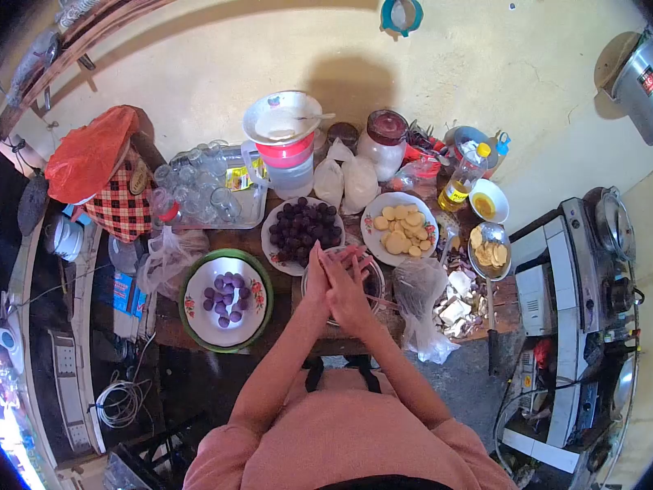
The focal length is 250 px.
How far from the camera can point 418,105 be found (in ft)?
1.842

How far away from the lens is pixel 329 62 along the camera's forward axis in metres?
0.458

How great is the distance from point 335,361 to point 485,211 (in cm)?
97.8

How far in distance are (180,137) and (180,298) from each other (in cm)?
52.2

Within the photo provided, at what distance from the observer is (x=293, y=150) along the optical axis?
1.695 feet

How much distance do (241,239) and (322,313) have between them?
0.377 meters

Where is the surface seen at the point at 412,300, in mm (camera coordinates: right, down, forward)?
(200, 131, 556)

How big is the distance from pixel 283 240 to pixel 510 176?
35.97 inches

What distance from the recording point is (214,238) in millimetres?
686

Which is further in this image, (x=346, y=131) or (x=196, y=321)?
(x=346, y=131)

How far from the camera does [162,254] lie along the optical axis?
1.740 ft

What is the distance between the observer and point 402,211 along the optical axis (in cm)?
64.2

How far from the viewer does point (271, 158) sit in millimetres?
529

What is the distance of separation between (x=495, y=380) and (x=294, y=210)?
1.664 m

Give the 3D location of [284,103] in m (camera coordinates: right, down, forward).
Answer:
(-0.094, -0.307, 0.479)

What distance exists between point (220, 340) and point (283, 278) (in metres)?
0.223

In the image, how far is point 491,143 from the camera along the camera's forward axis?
623mm

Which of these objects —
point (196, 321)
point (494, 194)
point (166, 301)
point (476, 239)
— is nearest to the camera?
point (196, 321)

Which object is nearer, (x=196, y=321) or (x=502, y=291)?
(x=196, y=321)

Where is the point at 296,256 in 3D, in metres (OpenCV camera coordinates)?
(-0.073, 0.028, 0.605)

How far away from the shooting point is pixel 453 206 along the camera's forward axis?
666mm

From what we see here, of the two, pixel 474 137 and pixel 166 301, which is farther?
pixel 166 301

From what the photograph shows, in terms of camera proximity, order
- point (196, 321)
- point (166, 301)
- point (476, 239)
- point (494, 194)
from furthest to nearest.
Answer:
point (166, 301) → point (494, 194) → point (476, 239) → point (196, 321)
